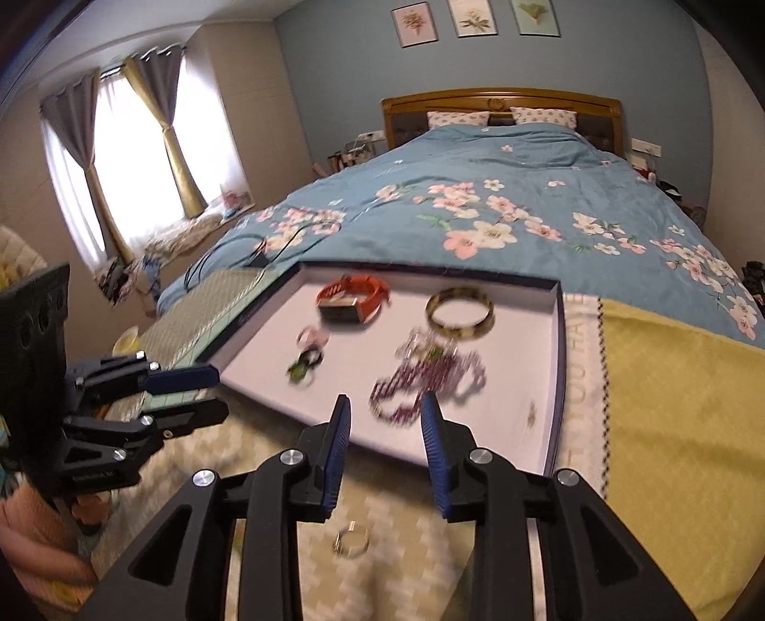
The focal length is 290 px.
[request] 3.9 centimeters wide hole, the orange watch pass or not
[reply] No.
